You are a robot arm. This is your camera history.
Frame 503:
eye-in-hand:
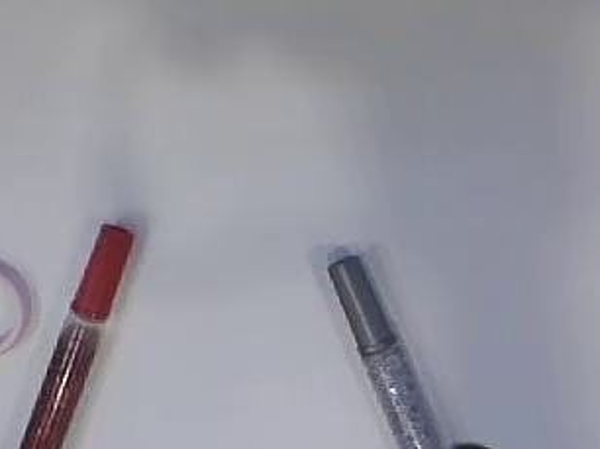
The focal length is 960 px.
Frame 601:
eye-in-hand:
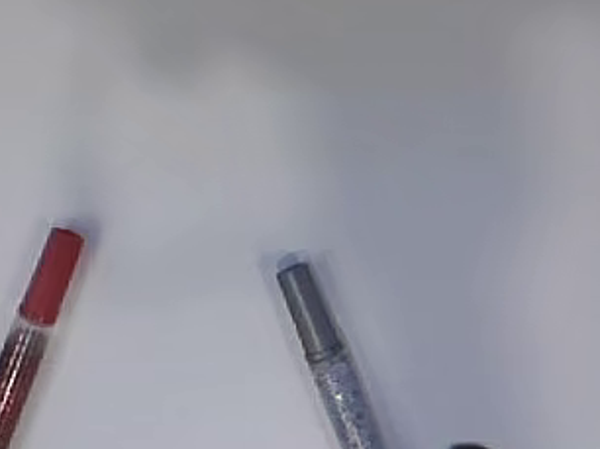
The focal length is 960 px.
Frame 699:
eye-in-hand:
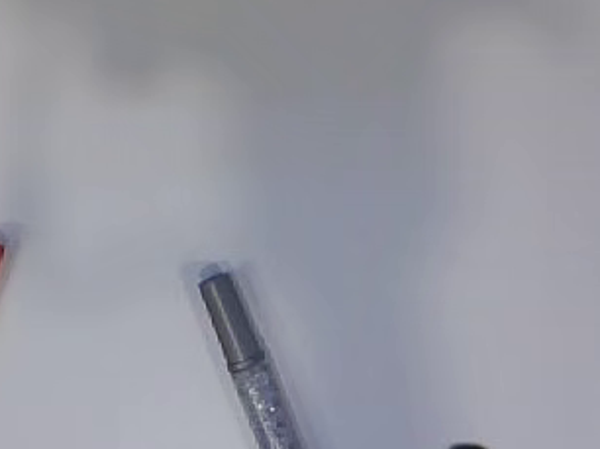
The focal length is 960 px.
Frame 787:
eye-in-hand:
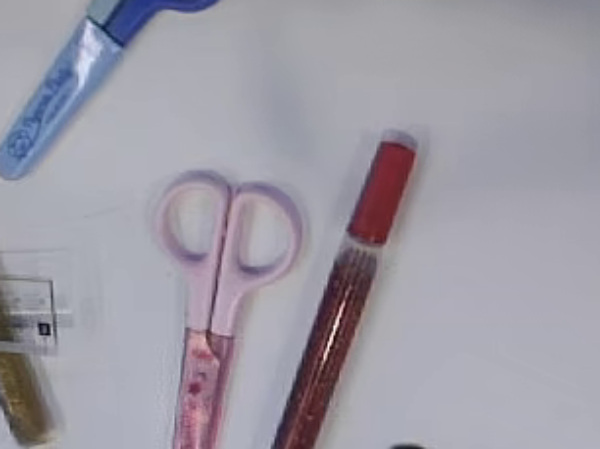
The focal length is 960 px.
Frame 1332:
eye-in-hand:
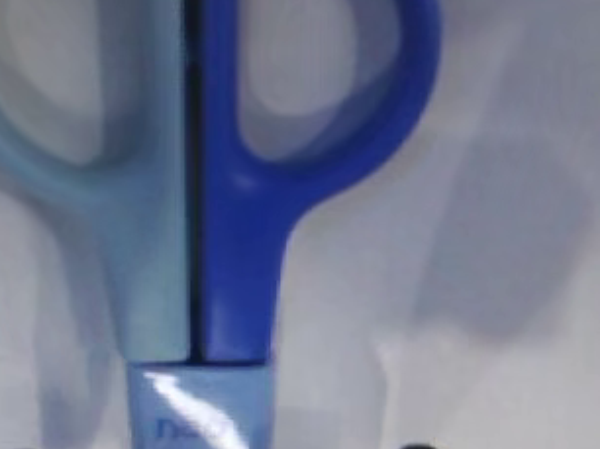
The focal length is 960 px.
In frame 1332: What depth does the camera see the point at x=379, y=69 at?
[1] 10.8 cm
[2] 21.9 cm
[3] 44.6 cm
[1] 10.8 cm
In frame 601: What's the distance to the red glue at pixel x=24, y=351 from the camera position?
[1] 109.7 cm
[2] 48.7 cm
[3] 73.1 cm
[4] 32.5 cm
[4] 32.5 cm
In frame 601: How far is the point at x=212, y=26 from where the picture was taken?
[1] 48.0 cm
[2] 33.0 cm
[2] 33.0 cm
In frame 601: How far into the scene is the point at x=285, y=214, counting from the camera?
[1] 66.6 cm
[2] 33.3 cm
[2] 33.3 cm
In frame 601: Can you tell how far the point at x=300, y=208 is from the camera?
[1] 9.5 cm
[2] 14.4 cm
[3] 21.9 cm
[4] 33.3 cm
[4] 33.3 cm
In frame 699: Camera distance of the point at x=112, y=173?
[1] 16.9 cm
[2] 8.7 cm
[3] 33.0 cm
[3] 33.0 cm
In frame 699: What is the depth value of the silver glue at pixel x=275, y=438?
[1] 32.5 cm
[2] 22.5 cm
[1] 32.5 cm
